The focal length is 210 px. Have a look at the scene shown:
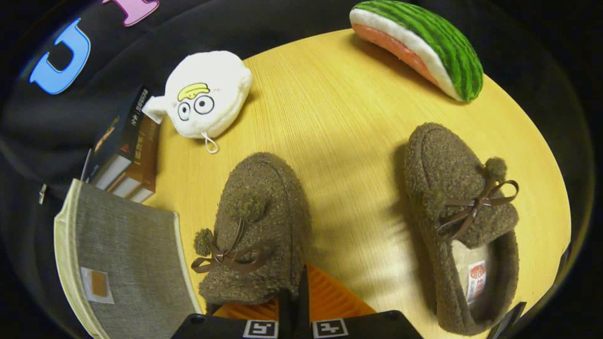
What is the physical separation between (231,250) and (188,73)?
30.2 centimetres

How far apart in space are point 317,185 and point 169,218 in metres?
0.219

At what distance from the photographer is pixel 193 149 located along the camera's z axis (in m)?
0.325

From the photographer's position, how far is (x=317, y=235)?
20.7 cm

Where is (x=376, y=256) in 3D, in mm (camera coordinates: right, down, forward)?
(76, 98, 179)

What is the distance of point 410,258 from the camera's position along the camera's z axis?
167 millimetres

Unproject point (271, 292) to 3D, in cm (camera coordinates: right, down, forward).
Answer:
(-1.6, 7.5, 9.1)

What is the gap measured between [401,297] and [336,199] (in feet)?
0.469

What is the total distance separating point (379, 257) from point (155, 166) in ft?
1.390

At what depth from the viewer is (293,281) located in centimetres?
10.3

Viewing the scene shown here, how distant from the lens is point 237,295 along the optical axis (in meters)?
0.087

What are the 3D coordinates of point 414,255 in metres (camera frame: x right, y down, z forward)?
(0.114, 0.096, 0.166)

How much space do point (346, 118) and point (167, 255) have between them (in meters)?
0.317

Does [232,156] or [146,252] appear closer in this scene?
[146,252]

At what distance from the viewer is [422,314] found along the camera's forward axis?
0.131m

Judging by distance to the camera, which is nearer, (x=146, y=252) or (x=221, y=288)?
(x=221, y=288)

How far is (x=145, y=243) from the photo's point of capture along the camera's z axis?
0.177 m

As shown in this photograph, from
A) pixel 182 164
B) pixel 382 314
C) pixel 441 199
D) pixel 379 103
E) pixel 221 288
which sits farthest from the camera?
pixel 182 164

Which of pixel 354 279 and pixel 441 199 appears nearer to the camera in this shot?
pixel 441 199

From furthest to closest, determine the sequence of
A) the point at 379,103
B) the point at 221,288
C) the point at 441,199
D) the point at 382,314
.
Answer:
the point at 379,103
the point at 441,199
the point at 221,288
the point at 382,314

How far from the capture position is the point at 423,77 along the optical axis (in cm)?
26.4

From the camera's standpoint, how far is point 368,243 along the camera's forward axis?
0.188 metres

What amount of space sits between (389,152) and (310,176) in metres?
0.098
